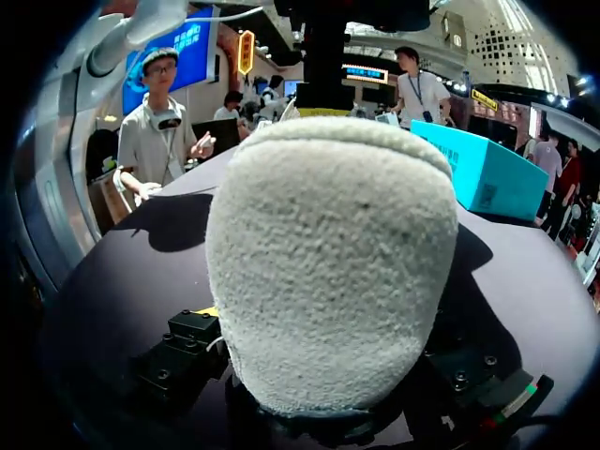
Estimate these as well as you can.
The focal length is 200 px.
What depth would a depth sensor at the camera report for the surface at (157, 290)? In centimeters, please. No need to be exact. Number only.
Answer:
13
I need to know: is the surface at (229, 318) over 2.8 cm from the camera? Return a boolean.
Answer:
true
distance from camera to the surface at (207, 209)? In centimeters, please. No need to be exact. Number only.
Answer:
26
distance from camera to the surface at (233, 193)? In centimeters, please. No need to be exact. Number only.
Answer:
5
